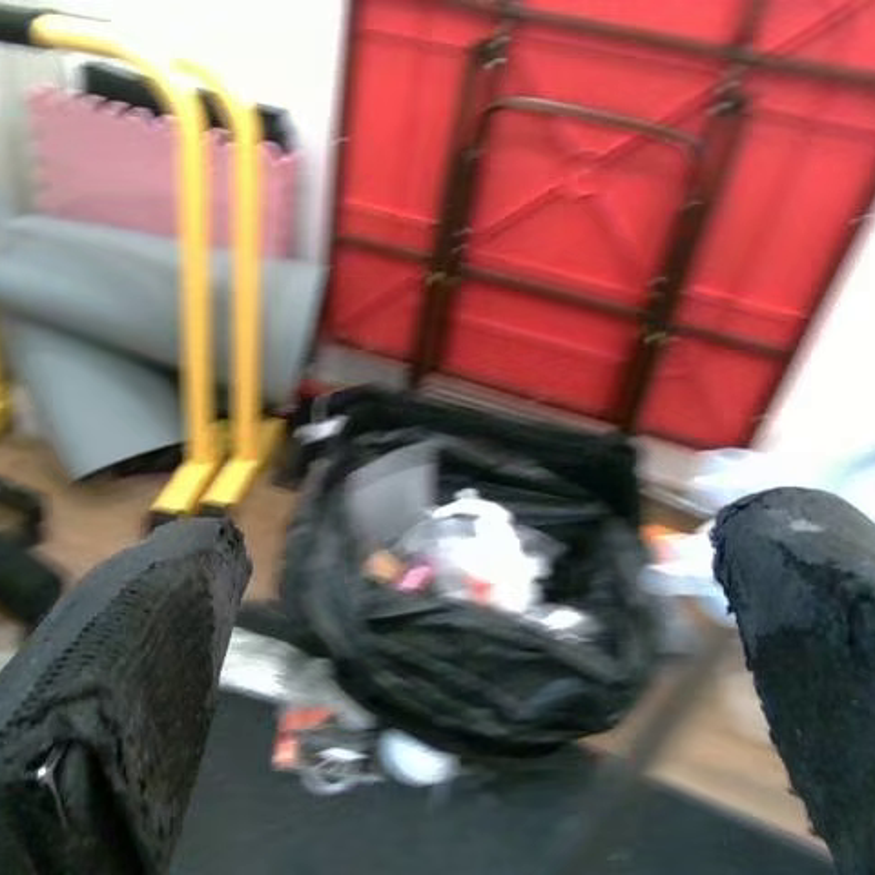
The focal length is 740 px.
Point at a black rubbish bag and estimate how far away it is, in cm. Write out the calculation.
Pixel: (465, 675)
Opposite edges: (287, 546), (651, 615)
Size in the image = sqrt((651 - 287)^2 + (615 - 546)^2) = 370 px
Real size ≈ 46.5 cm
Distance = focal length * real size / size in the image = 740 * 46.5 / 370 = 93.0 cm
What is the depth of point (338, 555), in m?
0.921
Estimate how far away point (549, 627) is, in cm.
92.5
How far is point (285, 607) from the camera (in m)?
0.916
